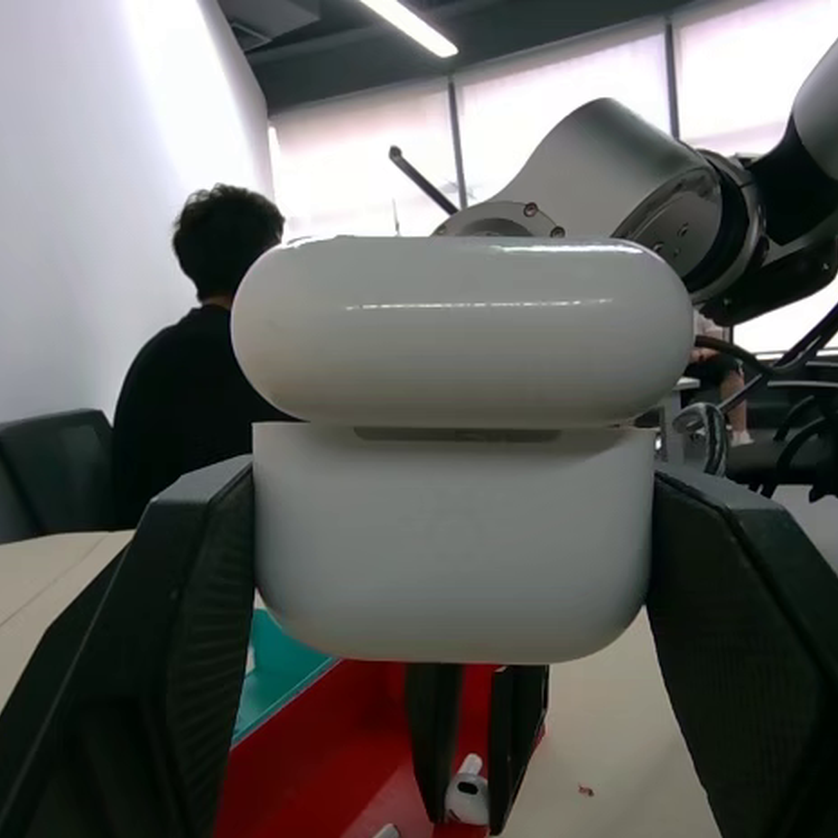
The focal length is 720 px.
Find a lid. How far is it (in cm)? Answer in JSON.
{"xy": [461, 331], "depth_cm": 7.7}
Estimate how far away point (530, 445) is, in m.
0.085
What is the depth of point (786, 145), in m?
0.283
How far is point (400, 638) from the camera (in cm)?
8.8
